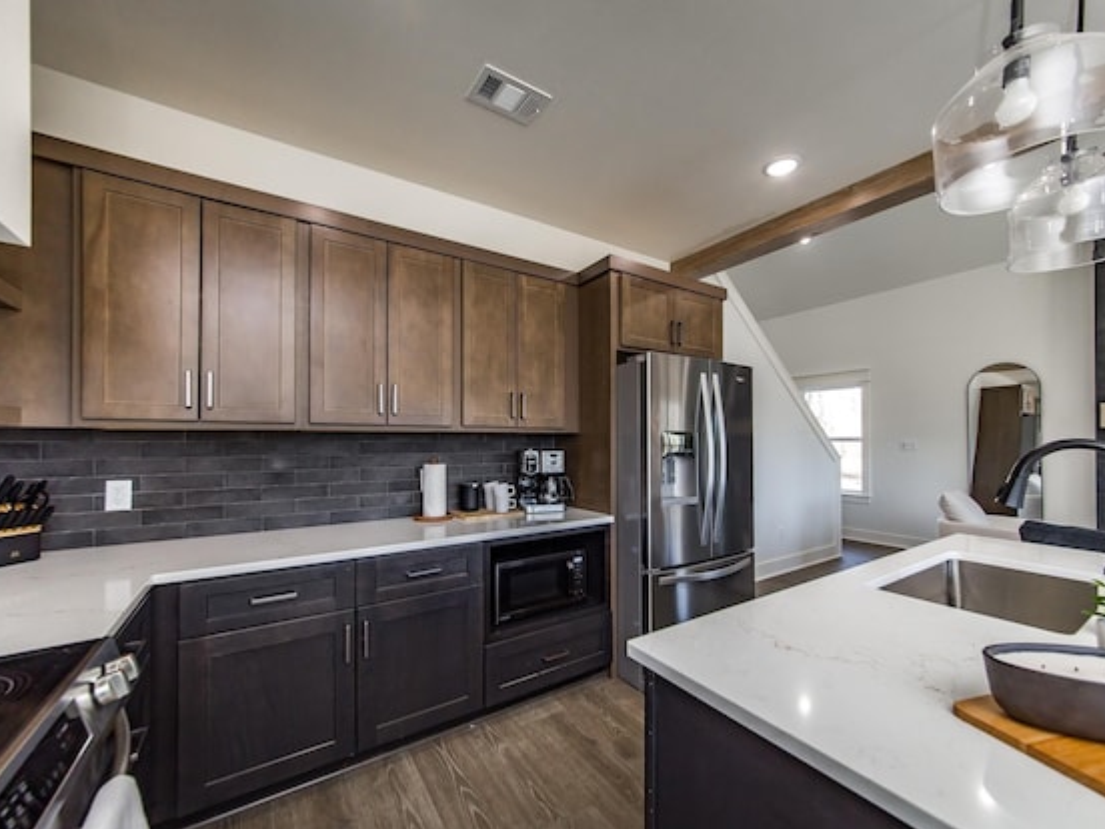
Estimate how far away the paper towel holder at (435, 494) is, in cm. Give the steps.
Edges: (433, 460), (433, 522)
True span ≈ 32.2 cm
Apparent span = 522 - 460 = 62 px
Focal length ≈ 480 px
Distance from the camera = focal length · true span / apparent span = 480 · 32.2 / 62 = 249.3 cm
